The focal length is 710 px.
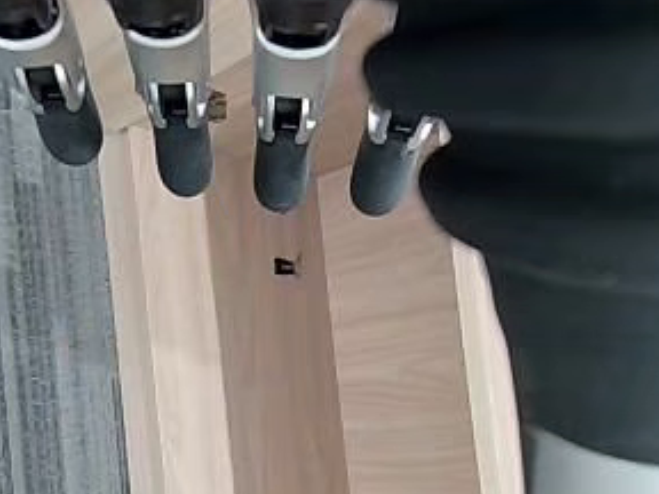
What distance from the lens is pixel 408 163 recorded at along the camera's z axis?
17.2 cm

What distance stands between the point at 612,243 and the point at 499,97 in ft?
0.049

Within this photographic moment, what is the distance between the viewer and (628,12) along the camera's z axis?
57 millimetres

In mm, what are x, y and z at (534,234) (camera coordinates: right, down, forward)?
(17, -1, 66)

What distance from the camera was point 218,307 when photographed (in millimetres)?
854

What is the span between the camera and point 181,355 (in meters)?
0.790

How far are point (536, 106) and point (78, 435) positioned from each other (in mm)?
775

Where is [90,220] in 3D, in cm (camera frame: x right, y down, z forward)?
(-28.1, -3.2, 82.7)

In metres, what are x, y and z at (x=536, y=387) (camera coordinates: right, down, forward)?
(0.020, 0.014, 0.073)

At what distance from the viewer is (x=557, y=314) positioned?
0.068 meters

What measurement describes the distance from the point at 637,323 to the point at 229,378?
31.64 inches

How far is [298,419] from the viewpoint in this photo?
0.920 metres

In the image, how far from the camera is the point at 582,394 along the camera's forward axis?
69 millimetres

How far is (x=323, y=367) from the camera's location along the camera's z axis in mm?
986

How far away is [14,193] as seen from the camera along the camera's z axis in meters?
0.755
